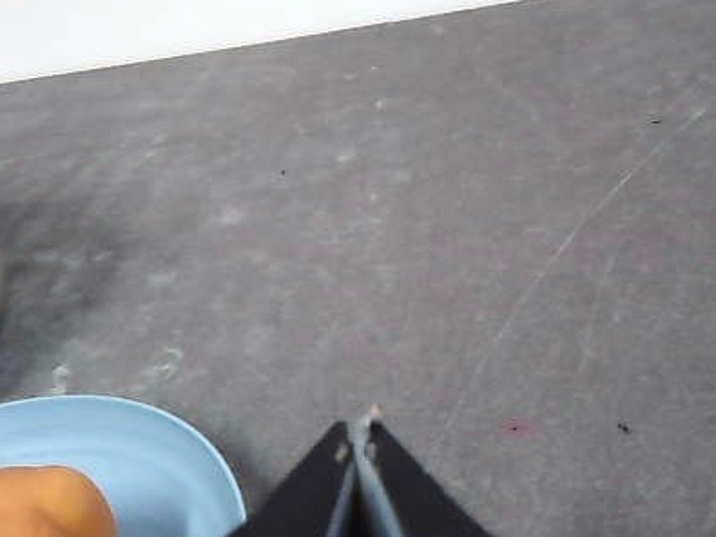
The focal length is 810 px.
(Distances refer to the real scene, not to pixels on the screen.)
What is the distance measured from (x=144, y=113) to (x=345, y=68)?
163 millimetres

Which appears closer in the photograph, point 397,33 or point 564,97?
point 564,97

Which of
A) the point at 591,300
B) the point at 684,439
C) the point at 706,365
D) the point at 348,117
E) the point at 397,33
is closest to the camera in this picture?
the point at 684,439

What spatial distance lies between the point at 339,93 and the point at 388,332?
301mm

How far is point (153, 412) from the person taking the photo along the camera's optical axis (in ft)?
0.986

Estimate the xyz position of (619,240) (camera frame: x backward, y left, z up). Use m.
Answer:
(-0.378, -0.120, 0.013)

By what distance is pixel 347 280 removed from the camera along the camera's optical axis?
39.4 cm

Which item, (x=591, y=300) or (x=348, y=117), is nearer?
(x=591, y=300)

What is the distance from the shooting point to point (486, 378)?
31.8 centimetres

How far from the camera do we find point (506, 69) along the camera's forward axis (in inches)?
22.93

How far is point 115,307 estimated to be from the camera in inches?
16.30

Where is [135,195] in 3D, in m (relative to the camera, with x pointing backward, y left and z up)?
(-0.526, 0.143, 0.047)

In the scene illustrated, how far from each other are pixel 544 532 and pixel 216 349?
17.4 centimetres

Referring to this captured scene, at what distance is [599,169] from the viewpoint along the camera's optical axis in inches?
17.22

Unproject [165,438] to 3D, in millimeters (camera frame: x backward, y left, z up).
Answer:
(-296, 70, -62)

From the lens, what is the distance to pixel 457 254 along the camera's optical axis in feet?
1.294

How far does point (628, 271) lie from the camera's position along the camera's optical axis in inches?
14.10

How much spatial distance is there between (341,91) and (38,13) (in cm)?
32.8

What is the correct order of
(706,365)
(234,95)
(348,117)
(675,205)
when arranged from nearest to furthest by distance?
1. (706,365)
2. (675,205)
3. (348,117)
4. (234,95)

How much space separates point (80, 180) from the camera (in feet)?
1.838

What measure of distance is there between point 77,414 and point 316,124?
307 millimetres

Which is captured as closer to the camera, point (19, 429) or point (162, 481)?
point (162, 481)

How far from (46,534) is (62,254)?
27.8 cm
